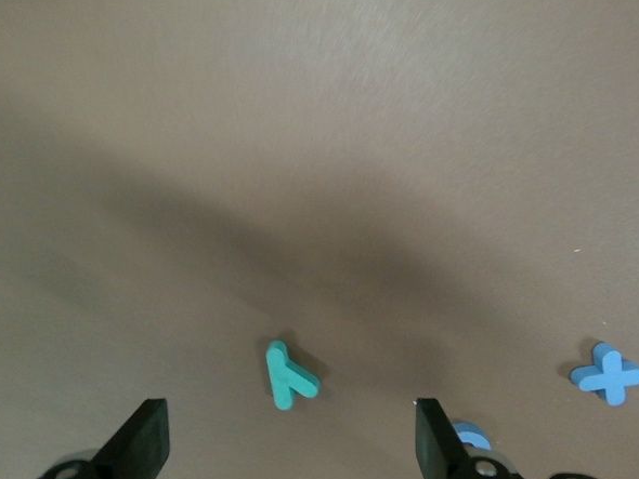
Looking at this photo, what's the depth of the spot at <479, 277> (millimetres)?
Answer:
Approximately 190 millimetres.
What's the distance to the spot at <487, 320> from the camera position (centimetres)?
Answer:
That's 20 centimetres.
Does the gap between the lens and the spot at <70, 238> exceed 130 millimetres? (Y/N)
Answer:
Y
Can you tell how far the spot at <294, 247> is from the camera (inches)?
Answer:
About 8 inches.
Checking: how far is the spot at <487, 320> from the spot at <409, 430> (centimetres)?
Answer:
Straight line: 7 centimetres.
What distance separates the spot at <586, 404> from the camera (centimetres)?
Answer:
That's 20 centimetres.
